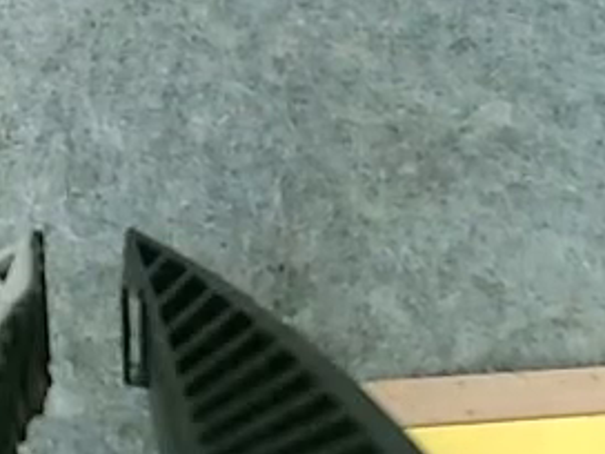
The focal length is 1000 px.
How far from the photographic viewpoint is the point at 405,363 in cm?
23.0

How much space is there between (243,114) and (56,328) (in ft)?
0.225

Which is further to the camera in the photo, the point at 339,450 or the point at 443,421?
the point at 443,421

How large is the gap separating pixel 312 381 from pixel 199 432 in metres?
0.013

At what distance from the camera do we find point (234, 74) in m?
0.243

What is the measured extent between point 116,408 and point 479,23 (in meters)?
0.139

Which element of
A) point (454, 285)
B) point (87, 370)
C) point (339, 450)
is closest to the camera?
point (339, 450)

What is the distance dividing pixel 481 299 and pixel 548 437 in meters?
0.034

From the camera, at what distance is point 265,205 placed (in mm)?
233

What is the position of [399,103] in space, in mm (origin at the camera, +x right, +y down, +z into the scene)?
(24, -31, 254)

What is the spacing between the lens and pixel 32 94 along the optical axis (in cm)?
22.6

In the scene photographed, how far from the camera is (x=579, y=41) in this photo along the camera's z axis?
0.908ft

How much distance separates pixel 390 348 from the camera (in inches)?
9.09

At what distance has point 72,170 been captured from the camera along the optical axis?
8.74 inches

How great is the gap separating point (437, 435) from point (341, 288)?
0.037 metres

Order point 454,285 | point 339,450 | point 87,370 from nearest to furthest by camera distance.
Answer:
point 339,450, point 87,370, point 454,285

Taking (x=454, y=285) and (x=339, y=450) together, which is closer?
(x=339, y=450)

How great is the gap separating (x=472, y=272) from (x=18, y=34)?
0.120 m

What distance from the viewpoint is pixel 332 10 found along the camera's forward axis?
0.258 m

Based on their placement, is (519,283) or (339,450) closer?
(339,450)

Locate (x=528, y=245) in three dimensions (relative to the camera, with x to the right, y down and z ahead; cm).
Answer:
(5.3, 0.4, 25.0)

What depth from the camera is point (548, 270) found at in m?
0.250

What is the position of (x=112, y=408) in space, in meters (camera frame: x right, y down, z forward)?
(-0.039, 0.037, 0.207)
